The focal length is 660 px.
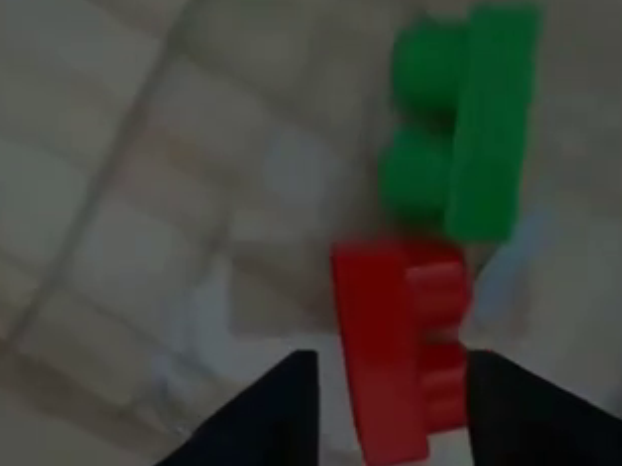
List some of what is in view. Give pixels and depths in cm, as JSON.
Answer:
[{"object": "red block", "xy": [402, 350], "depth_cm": 17.7}]

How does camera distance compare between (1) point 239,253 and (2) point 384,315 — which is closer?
(2) point 384,315

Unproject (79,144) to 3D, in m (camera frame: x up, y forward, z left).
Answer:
(0.029, 0.224, 0.077)

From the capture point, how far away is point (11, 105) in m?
0.225

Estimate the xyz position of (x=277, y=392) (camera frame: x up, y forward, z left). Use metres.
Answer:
(-0.021, 0.087, 0.004)

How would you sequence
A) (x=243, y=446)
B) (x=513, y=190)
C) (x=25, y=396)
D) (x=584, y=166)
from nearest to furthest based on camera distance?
(x=243, y=446), (x=513, y=190), (x=584, y=166), (x=25, y=396)

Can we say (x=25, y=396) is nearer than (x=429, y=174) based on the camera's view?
No

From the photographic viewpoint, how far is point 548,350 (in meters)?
0.211

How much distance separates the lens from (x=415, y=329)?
0.179m

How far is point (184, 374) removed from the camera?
0.731 feet

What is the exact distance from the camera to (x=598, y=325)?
209mm

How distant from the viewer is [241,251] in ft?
0.720

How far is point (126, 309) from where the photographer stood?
8.82 inches

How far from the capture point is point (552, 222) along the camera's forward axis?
209 mm

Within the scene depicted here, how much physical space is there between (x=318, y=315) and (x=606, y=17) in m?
0.132

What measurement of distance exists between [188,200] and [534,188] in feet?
0.371

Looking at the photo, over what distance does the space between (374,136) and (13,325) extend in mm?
140

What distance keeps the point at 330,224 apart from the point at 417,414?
0.227 ft
